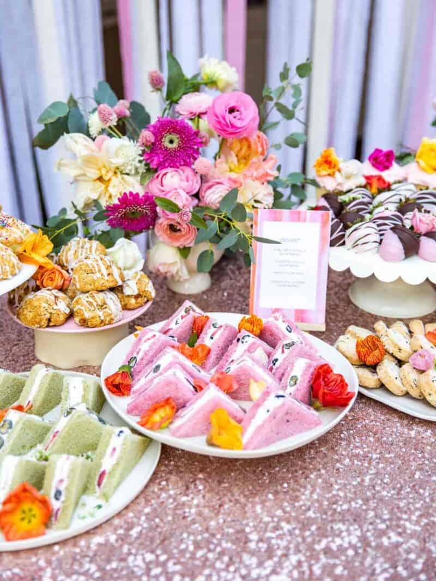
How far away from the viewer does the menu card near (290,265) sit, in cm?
116.8 cm
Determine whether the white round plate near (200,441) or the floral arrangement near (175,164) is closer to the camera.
the white round plate
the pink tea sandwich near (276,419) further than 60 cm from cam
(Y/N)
Y
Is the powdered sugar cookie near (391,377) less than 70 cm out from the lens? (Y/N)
N
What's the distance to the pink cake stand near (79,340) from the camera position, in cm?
112.6 cm
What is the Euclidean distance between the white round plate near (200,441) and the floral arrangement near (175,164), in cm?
43.1 cm
